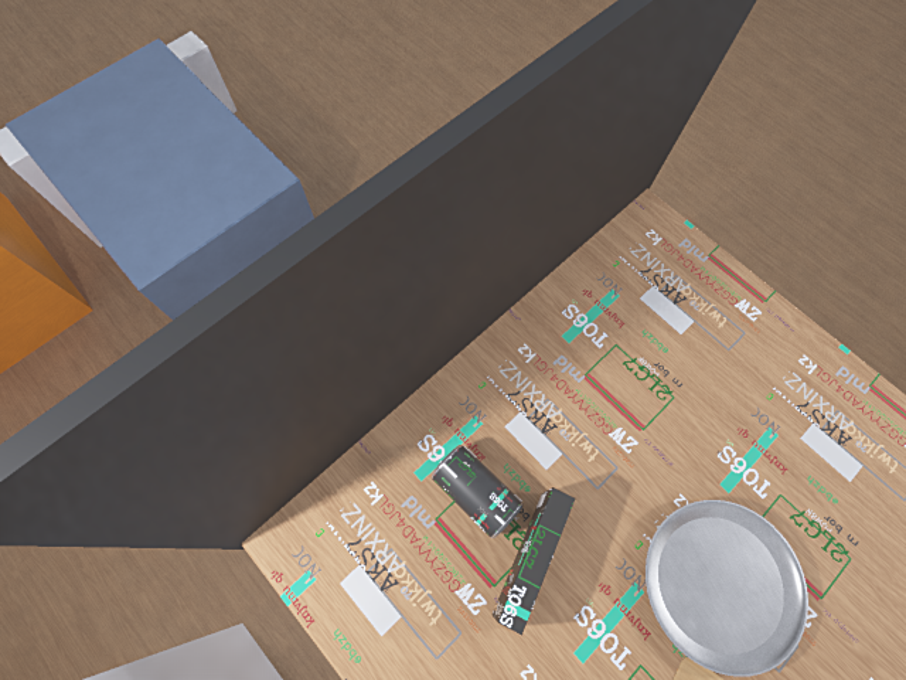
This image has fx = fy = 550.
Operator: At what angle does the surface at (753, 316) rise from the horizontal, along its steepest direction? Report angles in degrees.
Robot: 0°.
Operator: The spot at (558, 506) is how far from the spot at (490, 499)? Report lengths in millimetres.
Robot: 90 mm.
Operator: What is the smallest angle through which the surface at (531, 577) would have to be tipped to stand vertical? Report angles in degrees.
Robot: 90°.
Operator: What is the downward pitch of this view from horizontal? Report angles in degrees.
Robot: 69°.
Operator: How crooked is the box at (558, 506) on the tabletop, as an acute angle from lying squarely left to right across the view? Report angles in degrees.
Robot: 64°.
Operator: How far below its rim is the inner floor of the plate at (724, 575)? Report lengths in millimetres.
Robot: 16 mm.
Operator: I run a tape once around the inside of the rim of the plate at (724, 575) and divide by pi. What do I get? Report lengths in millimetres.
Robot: 214 mm.
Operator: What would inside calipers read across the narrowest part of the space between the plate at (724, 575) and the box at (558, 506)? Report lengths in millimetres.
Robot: 126 mm.
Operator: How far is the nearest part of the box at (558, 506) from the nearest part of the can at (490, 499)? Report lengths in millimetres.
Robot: 21 mm.
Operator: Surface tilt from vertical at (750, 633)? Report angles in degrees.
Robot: 90°.
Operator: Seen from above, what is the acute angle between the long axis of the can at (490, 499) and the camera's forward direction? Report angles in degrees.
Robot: 49°.
